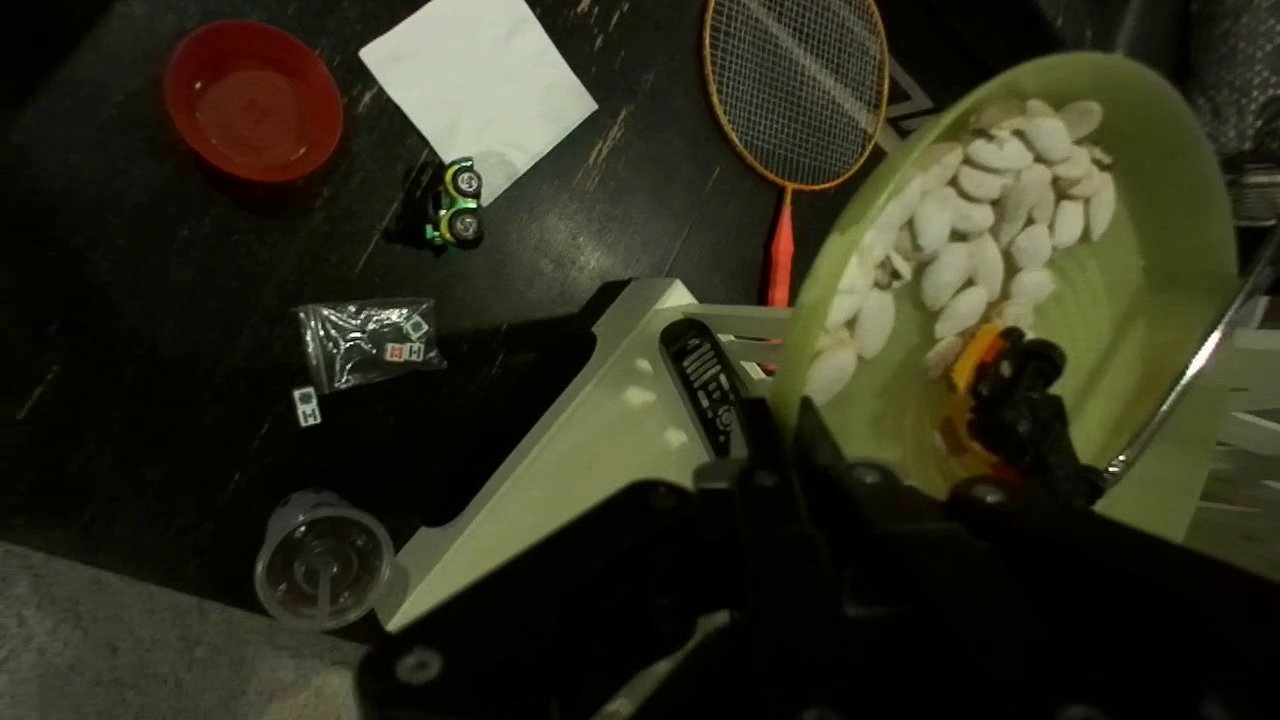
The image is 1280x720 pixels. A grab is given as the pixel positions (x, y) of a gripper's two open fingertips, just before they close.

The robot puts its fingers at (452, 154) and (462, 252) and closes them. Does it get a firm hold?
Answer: Yes

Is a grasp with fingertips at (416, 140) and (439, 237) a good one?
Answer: No

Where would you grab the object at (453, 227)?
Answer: [[441, 158], [464, 253]]

